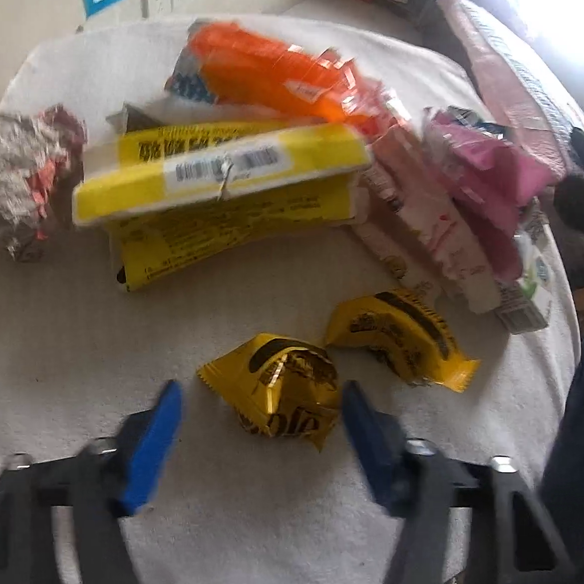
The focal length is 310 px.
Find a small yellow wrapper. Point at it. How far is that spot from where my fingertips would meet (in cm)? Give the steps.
Where the fingertips would meet: pixel (262, 391), depth ≈ 13.1 cm
Small yellow wrapper: pixel (280, 383), depth ≈ 10.3 cm
Ahead = object depth - fingertip depth = 10.3 - 13.1 = -2.8 cm
Right of the fingertips ≈ 0.6 cm
Down from the fingertips ≈ -1.0 cm
Straight-line distance = √(ahead² + right² + down²) = √((-2.8)² + 0.6² + (-1.0)²) = 3.0 cm
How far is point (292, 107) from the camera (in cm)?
12.5
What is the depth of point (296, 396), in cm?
11.8
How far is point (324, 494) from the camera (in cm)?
13.4
